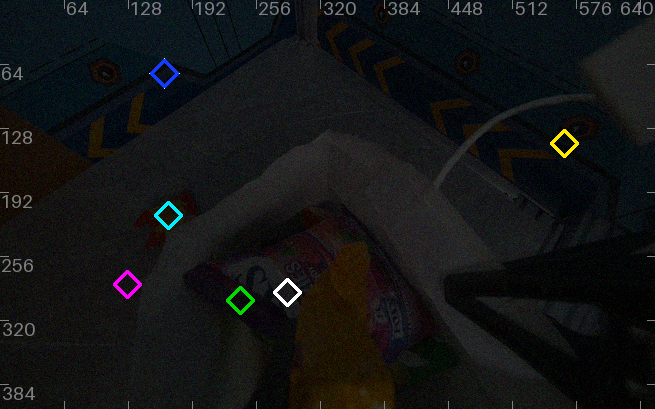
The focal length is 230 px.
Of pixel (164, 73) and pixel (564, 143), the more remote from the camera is pixel (164, 73).
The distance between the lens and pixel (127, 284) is 37.3 centimeters.
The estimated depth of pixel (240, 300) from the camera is 14.0 centimeters.
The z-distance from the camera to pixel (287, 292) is 14.8 centimeters.
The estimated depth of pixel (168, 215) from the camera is 38.2 centimeters.
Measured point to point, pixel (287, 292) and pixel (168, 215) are 33.0 centimeters apart.
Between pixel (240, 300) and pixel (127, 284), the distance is 36.0 centimeters.
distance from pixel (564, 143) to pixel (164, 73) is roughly 75.1 centimeters
